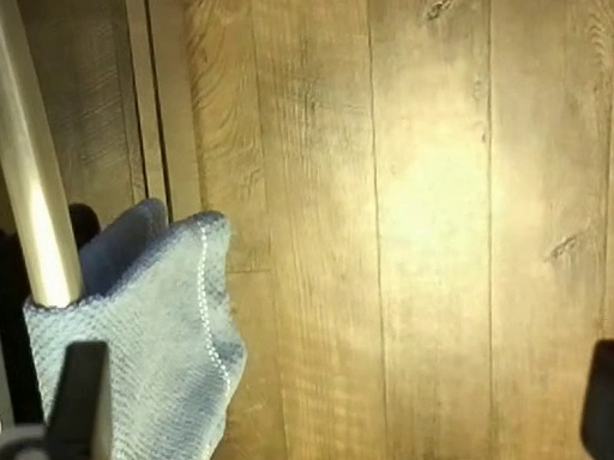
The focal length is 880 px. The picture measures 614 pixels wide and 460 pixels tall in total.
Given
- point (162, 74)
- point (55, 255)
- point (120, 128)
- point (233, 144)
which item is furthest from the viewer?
point (233, 144)

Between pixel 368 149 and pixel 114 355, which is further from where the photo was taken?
pixel 368 149

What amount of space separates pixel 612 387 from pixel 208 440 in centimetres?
46.0

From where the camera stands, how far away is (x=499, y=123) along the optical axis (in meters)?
1.240

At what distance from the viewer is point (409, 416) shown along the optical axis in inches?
53.19

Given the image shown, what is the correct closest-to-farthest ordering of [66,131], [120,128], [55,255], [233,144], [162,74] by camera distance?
1. [55,255]
2. [66,131]
3. [120,128]
4. [162,74]
5. [233,144]

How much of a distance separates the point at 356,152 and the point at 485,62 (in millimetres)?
201

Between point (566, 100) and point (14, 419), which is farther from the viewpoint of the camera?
point (566, 100)

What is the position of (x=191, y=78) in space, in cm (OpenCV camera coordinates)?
(-16.4, -21.2, 123.6)

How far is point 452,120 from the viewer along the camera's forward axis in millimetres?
1240

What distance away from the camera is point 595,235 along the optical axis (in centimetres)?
127.3

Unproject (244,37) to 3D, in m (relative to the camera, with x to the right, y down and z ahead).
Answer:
(-0.089, -0.262, 1.222)

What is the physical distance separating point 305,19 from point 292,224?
0.283 meters

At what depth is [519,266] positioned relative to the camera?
1287 millimetres

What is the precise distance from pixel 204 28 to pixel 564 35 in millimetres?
468

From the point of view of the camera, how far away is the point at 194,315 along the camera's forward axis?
60.4 centimetres

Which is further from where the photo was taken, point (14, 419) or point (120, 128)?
point (120, 128)

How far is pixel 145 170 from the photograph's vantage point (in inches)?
36.26

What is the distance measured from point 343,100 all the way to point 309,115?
50 mm

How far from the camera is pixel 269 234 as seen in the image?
129.1 cm

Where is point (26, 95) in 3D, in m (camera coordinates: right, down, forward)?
(-0.127, -0.061, 0.390)

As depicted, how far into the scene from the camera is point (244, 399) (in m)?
1.357

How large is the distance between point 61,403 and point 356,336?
47.53 inches
